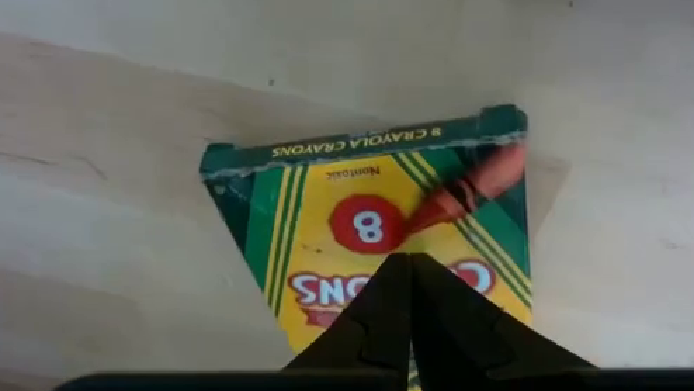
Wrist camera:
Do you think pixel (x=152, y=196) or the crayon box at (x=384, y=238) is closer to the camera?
The crayon box at (x=384, y=238), I think.
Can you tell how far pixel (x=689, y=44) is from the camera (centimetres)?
It's roughly 8.0 cm from the lens.
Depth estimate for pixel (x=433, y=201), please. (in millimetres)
101 mm.
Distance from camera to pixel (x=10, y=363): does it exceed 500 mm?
nope
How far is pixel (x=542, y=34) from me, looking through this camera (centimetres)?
About 8.5 cm.
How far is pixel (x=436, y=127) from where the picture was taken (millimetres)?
Approximately 98 mm.
